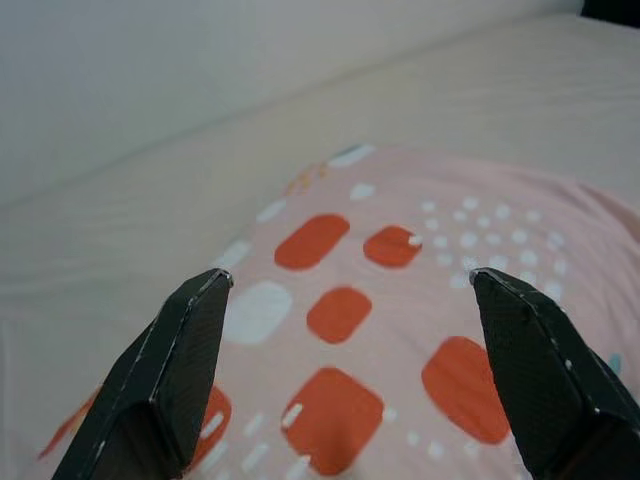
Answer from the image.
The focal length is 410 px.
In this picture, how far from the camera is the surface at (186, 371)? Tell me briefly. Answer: The depth is 78 millimeters.
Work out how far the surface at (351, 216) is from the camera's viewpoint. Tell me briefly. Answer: Roughly 356 millimeters from the viewpoint.
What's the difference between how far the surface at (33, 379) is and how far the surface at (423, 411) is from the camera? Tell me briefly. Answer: Around 243 millimeters, I think.
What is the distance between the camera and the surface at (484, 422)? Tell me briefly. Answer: Depth: 238 millimeters.
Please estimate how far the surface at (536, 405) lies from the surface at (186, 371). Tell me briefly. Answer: Roughly 68 millimeters.
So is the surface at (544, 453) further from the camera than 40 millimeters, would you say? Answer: Yep
